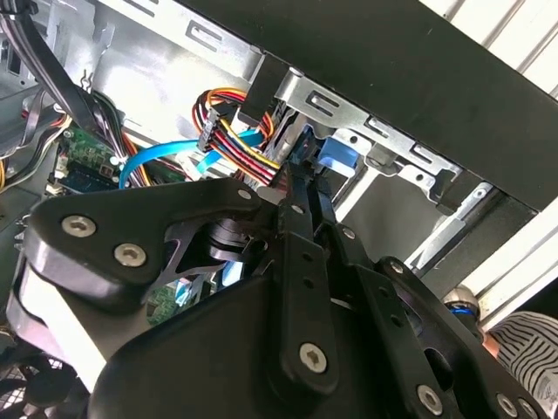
Taking 0.067 metres as the threshold, is the point at (241,63) beyond it from the camera? Write 1 for yes and 0 for no.
=> 1
i need the depth for the point at (354,305)
=> Depth: 0.095 metres.
How far from the camera would you say the point at (524,146) is?
=> About 0.129 metres.
